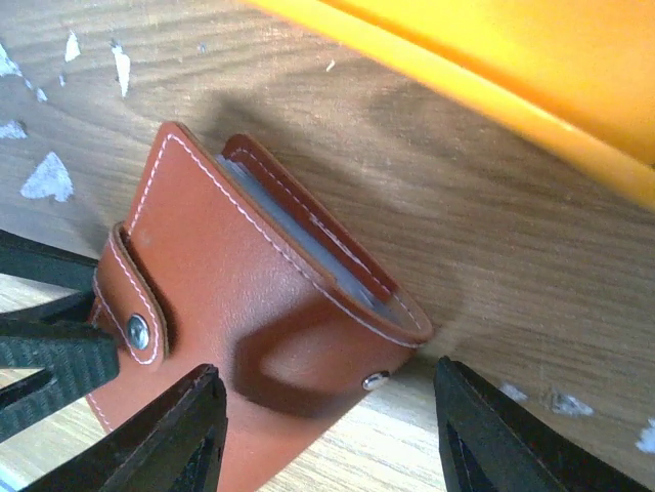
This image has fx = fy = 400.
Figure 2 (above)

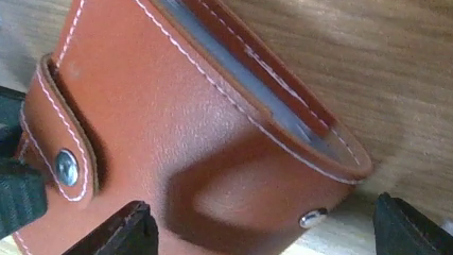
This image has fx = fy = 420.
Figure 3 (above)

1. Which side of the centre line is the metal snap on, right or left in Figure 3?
left
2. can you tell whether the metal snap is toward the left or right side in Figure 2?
left
